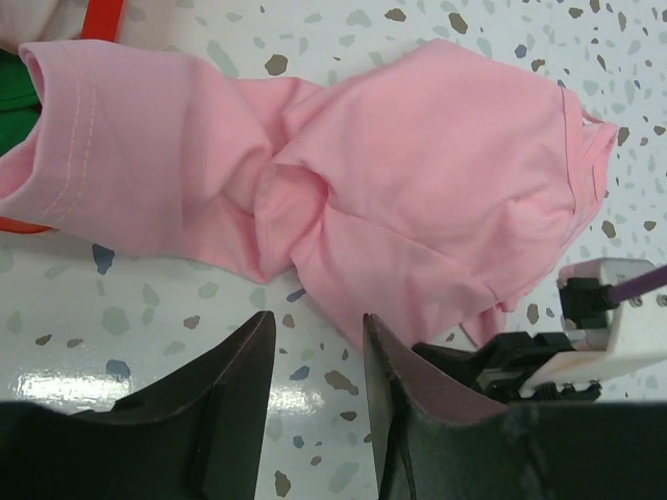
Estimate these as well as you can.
Give me the fingertip distance to the green t-shirt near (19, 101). Round it.
=> 21 centimetres
